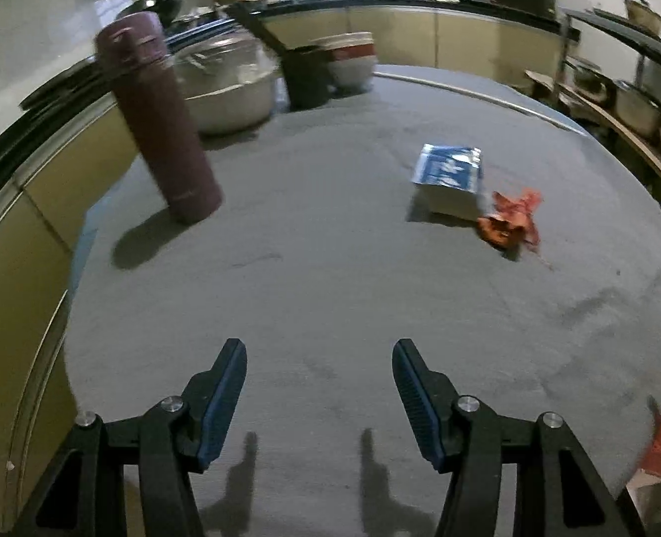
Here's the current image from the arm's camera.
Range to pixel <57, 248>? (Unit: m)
0.36 meters

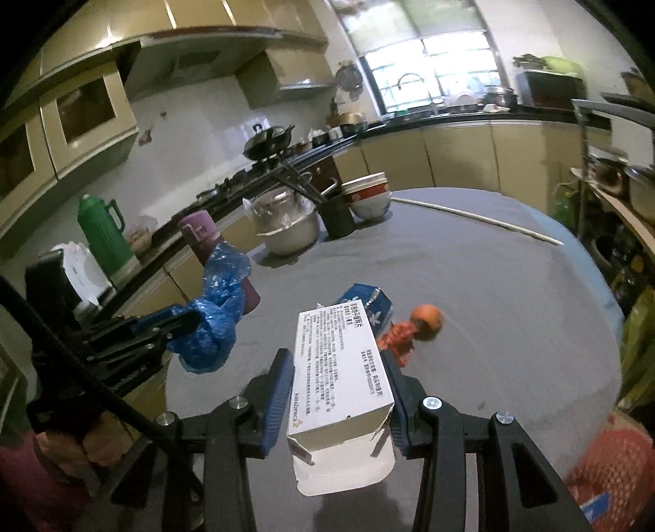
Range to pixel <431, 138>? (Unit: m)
1.21 meters

